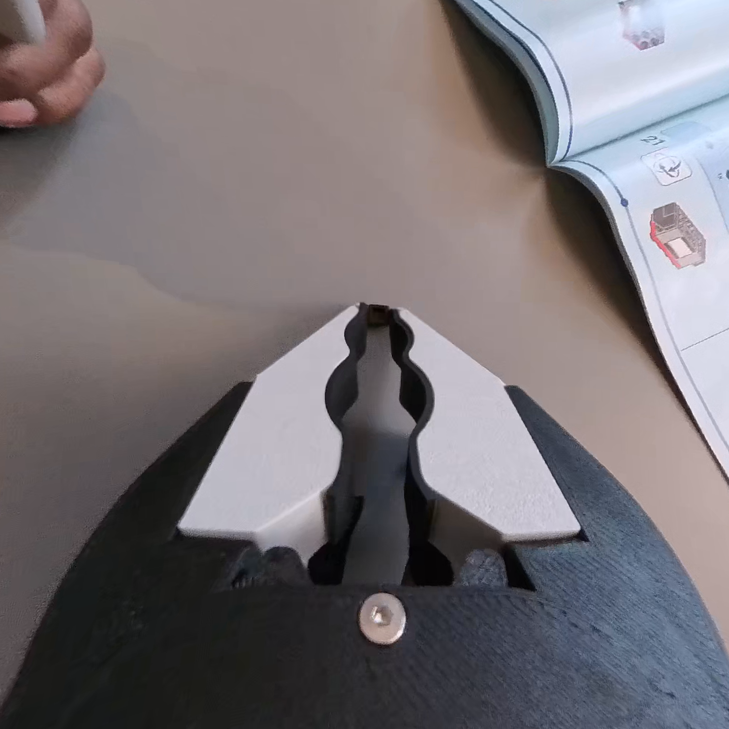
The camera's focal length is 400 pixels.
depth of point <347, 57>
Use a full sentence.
Along the camera's viewing axis, point <347, 57> is 17.5cm out.

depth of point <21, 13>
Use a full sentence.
Along the camera's viewing axis, point <21, 13> is 8.6cm out.

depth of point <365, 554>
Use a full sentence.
Along the camera's viewing axis, point <365, 554> is 14.1cm out.

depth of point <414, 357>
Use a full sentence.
Along the camera's viewing axis, point <414, 357> is 10.5cm out.

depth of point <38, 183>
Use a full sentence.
Along the camera's viewing axis, point <38, 183> is 16.2cm out.

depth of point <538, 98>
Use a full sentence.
Along the camera's viewing axis, point <538, 98> is 15.6cm out.

